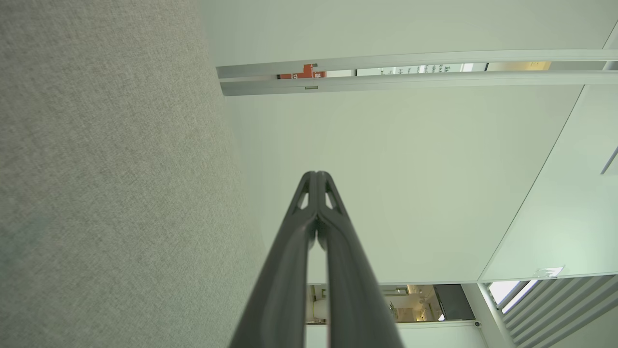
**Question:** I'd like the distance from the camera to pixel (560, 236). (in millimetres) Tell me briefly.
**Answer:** Pixel (560, 236) has a depth from the camera of 1027 mm.

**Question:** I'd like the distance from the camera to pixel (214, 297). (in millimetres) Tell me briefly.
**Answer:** Pixel (214, 297) has a depth from the camera of 288 mm.

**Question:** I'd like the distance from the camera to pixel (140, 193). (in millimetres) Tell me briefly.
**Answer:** Pixel (140, 193) has a depth from the camera of 182 mm.

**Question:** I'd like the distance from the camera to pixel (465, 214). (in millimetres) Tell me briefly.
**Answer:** Pixel (465, 214) has a depth from the camera of 933 mm.

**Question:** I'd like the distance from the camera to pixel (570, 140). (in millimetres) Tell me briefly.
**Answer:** Pixel (570, 140) has a depth from the camera of 763 mm.

